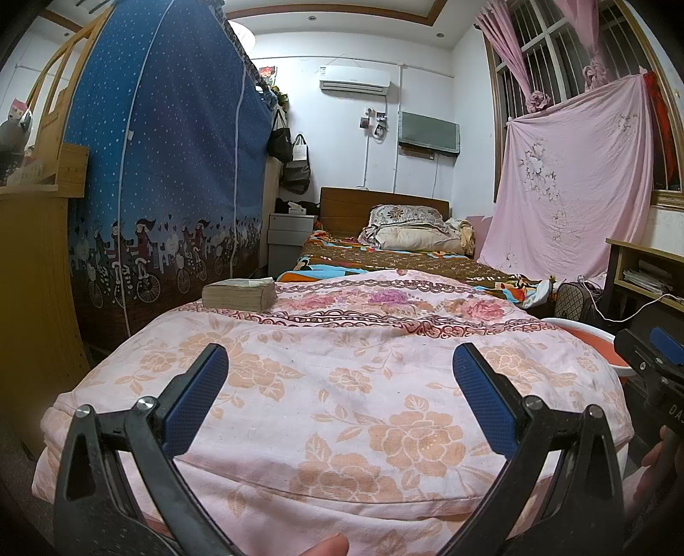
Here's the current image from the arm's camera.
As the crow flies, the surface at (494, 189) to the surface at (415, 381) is 2.238 m.
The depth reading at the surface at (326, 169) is 2.680 m.
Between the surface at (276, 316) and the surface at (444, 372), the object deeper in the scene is the surface at (276, 316).
